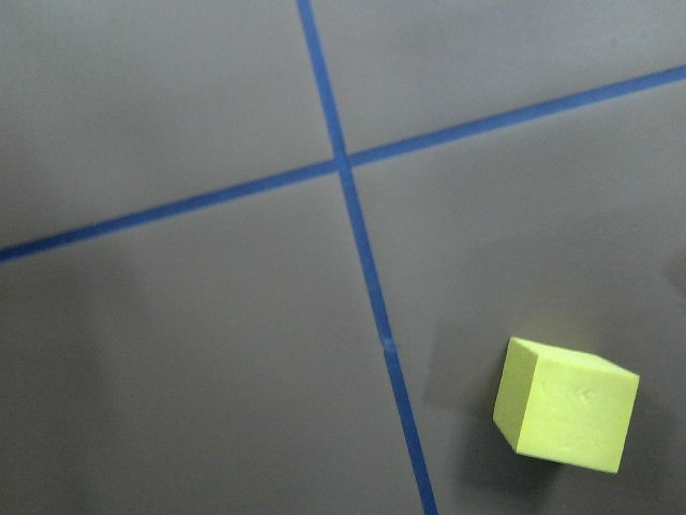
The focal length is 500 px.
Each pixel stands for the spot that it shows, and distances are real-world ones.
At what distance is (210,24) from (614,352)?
0.375 meters

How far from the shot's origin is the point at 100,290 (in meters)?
0.372

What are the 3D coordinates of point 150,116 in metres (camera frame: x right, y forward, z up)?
(-0.143, 0.368, 0.106)

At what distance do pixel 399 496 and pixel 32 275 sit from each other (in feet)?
1.044

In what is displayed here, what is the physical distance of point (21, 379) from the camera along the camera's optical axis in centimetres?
37.6

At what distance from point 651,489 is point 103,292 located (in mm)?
423

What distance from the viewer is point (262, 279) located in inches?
14.40

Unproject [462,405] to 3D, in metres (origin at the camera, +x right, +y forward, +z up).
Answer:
(0.086, 0.359, -0.104)

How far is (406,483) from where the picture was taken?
36.2 centimetres

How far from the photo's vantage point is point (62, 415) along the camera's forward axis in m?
0.375

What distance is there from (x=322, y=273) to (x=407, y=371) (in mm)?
95

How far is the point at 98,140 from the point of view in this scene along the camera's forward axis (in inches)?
14.60

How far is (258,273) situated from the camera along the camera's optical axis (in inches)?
14.40

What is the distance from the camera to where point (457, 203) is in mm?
358

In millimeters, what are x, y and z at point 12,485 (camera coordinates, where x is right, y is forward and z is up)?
(-253, 378, -172)

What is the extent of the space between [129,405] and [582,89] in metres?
0.401

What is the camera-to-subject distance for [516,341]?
0.340m

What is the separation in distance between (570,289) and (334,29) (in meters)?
0.251
